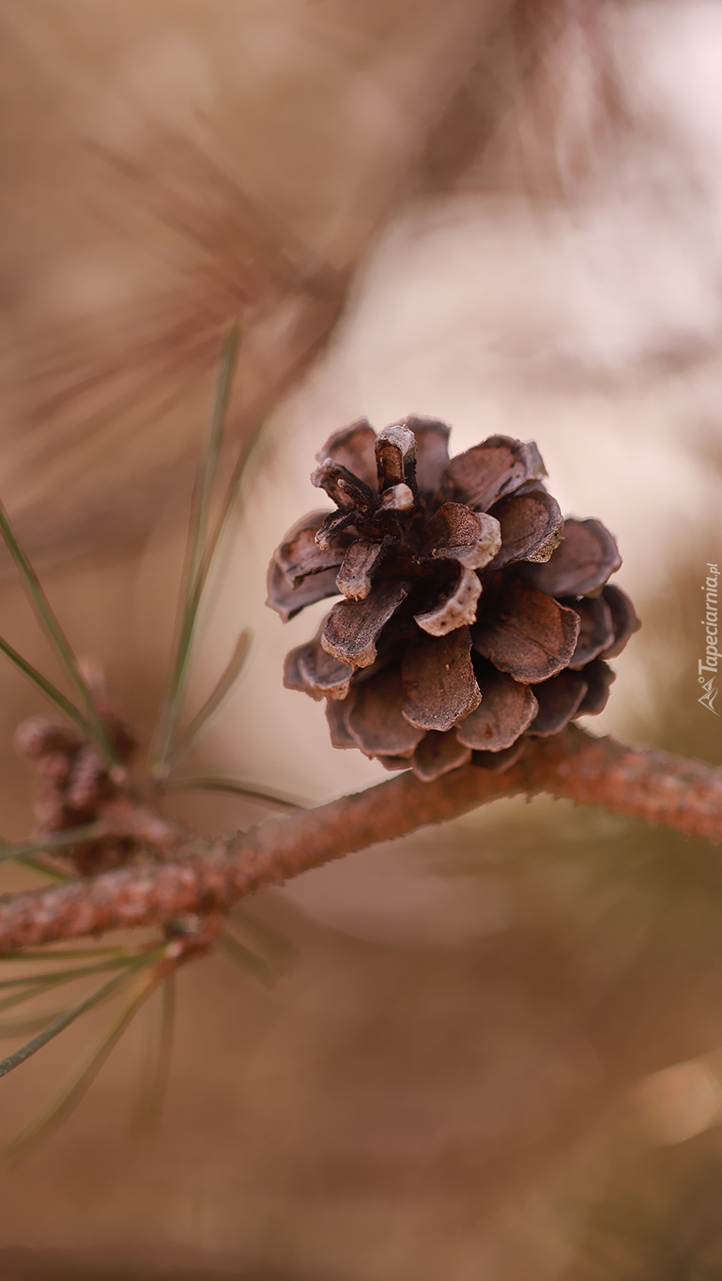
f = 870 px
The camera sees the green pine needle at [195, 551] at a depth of 11.5cm.
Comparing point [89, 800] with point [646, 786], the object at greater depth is point [89, 800].
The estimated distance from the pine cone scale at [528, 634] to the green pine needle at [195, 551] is 4.7cm.
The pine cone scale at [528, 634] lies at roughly 9.4cm from the camera.
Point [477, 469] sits 9.8cm from the camera.
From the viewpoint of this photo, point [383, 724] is 9.5cm away.
